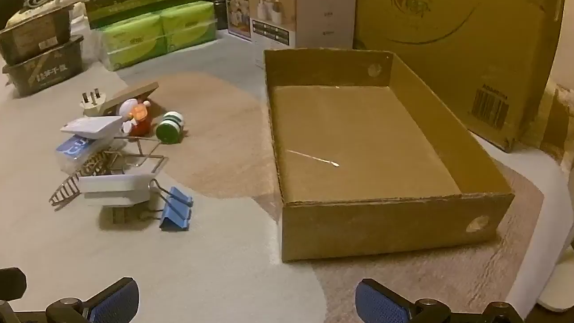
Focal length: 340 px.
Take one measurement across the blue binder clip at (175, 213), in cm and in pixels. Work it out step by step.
True span ≈ 4.1 cm
Edges: (174, 230), (178, 189)
Apparent span = √((178 - 174)² + (230 - 189)²) = 41 px
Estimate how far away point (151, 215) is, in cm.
32.1
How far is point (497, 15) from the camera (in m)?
0.277
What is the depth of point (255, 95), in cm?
49.0
